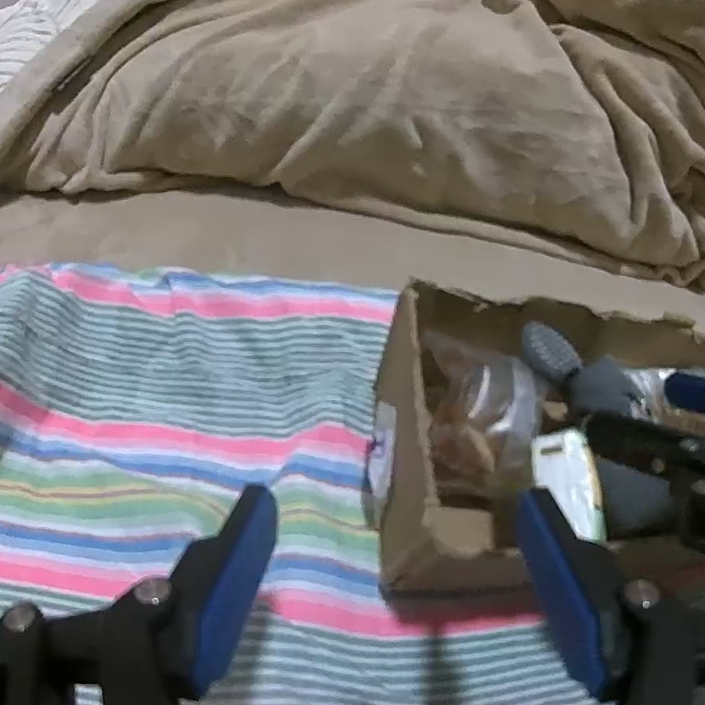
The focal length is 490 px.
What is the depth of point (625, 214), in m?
0.417
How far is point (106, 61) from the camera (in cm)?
32.2
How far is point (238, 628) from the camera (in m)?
0.087
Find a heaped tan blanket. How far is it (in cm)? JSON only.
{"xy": [628, 107], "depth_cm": 39.0}
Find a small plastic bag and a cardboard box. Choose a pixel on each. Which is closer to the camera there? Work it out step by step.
Small plastic bag: pixel (486, 404), depth ~ 20.3 cm
Cardboard box: pixel (434, 544), depth ~ 14.1 cm
Compare the depths: 14.1 < 20.3
Answer: cardboard box
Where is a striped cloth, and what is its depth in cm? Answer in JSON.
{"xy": [76, 423], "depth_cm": 21.6}
